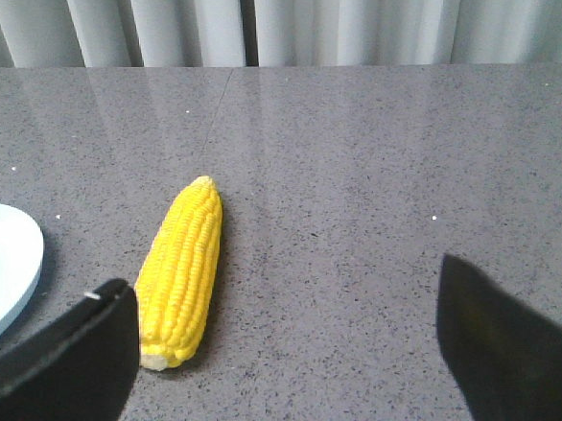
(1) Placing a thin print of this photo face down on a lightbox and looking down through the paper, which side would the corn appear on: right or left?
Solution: right
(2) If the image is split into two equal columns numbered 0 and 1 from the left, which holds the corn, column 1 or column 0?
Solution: column 0
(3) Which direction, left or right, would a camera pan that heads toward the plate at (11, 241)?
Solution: left
